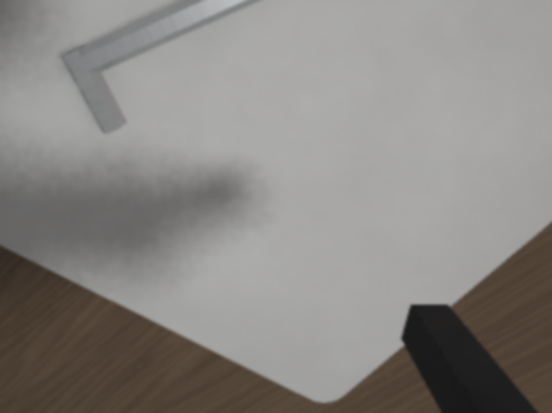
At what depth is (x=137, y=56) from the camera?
0.144 meters

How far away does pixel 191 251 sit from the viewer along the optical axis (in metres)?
0.187

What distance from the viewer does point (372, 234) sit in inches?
7.72

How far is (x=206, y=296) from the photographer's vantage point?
7.86 inches

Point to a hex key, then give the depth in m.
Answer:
[161,33], 0.134 m

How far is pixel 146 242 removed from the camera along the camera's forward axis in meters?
0.181

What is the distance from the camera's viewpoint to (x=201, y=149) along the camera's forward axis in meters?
0.165

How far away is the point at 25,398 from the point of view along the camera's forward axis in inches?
8.50

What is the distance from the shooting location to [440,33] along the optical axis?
0.522 ft
